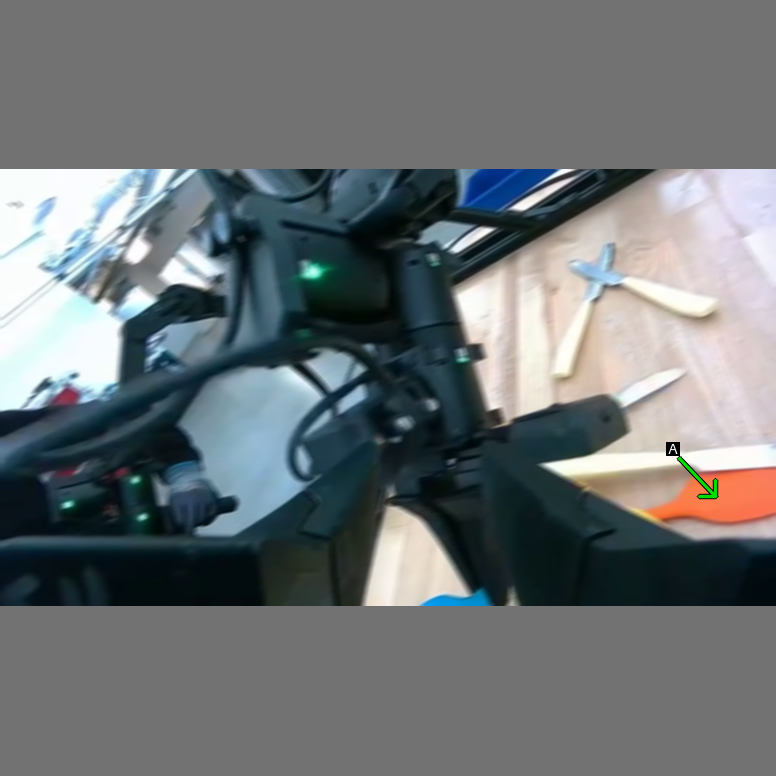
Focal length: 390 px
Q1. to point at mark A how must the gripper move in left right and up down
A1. In the plane normal to the approach direction, the tool must move to align with mark A by 220 millimetres to the right and 110 millimetres down.

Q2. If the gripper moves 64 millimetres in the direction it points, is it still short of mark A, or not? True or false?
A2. true

